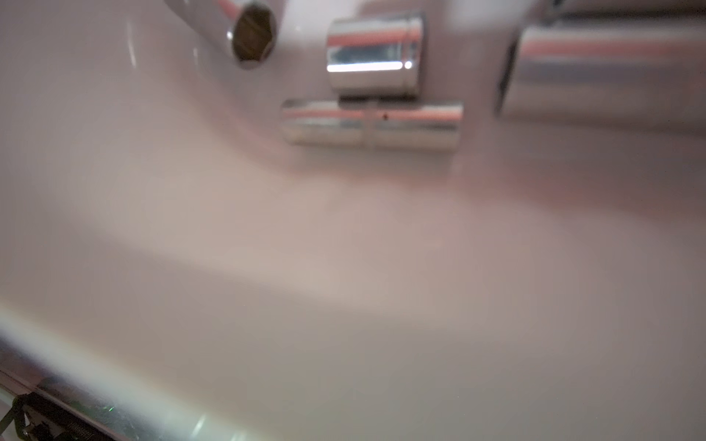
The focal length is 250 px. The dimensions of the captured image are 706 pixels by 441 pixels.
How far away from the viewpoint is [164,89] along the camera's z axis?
0.277 feet

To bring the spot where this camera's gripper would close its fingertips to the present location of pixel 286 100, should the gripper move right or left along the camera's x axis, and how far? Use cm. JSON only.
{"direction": "left", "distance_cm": 1.9}

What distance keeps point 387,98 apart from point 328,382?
0.351 ft

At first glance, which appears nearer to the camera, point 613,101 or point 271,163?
point 613,101

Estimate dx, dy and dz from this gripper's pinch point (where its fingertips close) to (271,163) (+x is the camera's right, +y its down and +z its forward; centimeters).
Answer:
(-2.6, -6.7, -1.4)

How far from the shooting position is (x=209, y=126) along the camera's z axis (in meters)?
0.083

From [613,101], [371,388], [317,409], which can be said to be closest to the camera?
[613,101]

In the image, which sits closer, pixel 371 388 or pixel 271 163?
pixel 271 163

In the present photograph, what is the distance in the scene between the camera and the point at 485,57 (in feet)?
0.190

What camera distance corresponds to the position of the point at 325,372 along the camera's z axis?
0.108m

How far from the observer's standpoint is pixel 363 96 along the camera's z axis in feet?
0.213

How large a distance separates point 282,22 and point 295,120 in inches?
1.05

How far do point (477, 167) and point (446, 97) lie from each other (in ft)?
0.060

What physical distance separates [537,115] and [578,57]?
11 mm

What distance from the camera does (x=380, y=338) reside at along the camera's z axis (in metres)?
0.094

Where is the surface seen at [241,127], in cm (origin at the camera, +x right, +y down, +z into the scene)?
(-3.5, -2.7, 8.1)

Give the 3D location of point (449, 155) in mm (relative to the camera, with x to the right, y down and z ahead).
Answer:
(27, -15, 66)

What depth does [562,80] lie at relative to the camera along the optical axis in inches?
1.95

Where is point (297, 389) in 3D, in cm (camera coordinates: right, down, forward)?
(-2.4, 7.7, 11.8)

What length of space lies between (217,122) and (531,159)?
0.301 ft

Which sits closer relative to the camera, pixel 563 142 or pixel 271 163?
pixel 563 142

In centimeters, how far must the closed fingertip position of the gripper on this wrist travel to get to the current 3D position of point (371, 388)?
1.9

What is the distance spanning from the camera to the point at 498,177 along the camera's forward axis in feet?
0.207

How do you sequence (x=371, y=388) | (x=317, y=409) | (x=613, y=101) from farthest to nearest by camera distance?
(x=371, y=388) > (x=317, y=409) > (x=613, y=101)

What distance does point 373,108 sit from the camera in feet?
0.211

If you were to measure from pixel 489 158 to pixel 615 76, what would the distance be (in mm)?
24
